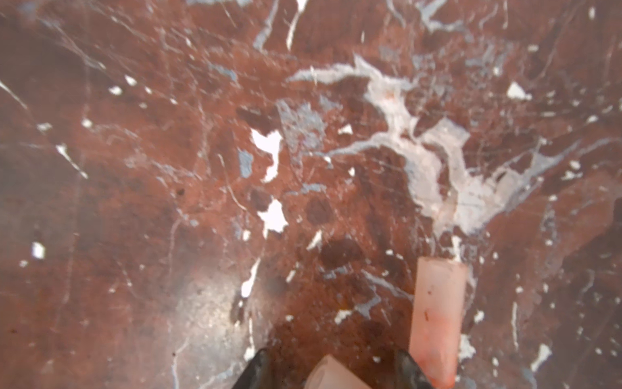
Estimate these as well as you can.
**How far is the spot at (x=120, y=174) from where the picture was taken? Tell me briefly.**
It's 10.0 centimetres away.

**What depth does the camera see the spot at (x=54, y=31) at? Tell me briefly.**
10.1 centimetres, roughly.

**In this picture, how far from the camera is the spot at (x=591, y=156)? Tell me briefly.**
9.1 centimetres or so.

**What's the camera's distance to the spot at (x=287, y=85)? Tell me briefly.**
Depth: 9.7 centimetres.

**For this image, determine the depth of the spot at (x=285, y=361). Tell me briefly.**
It's 9.7 centimetres away.

